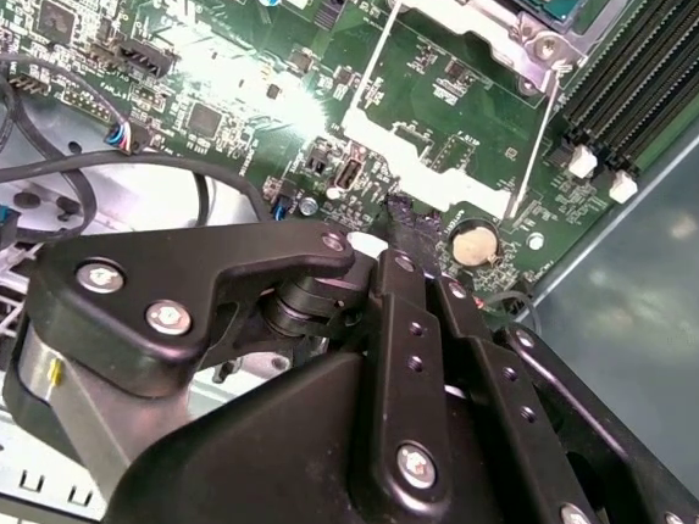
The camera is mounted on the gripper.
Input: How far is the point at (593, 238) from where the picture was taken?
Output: 204 mm
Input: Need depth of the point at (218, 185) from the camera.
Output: 221 mm
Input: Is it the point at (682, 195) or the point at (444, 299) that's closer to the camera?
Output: the point at (444, 299)
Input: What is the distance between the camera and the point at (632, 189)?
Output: 177 mm
